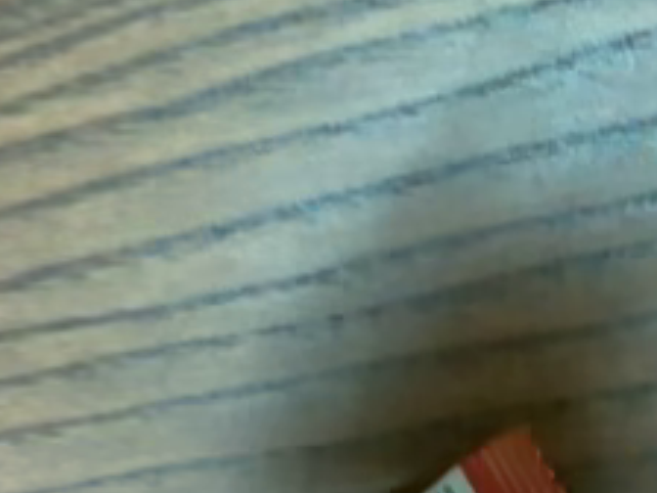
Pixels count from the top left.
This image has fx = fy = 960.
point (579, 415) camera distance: 0.126 meters
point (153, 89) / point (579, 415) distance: 0.074 meters
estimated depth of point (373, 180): 0.131 meters
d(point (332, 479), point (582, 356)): 0.038 meters
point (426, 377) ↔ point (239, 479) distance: 0.030 meters
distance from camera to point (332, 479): 0.131 meters
